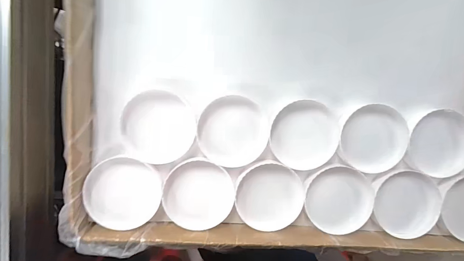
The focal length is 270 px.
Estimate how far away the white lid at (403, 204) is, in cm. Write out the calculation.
Edge pixels: (374, 204), (442, 204)
Physical span ≈ 7.8 cm
Apparent span = 442 - 374 = 68 px
Distance = focal length × physical span / apparent span = 270 × 7.8 / 68 = 31.0 cm
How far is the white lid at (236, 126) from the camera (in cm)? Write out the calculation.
Edge pixels: (232, 95), (232, 167)
Physical span ≈ 8.0 cm
Apparent span = 167 - 95 = 72 px
Distance = focal length × physical span / apparent span = 270 × 8.0 / 72 = 30.0 cm
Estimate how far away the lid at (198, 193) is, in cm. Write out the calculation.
Edge pixels: (162, 195), (235, 195)
Physical span ≈ 8.0 cm
Apparent span = 235 - 162 = 73 px
Distance = focal length × physical span / apparent span = 270 × 8.0 / 73 = 29.6 cm
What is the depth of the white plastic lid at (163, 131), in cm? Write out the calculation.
Edge pixels: (120, 127), (196, 127)
Physical span ≈ 8.0 cm
Apparent span = 196 - 120 = 76 px
Distance = focal length × physical span / apparent span = 270 × 8.0 / 76 = 28.4 cm
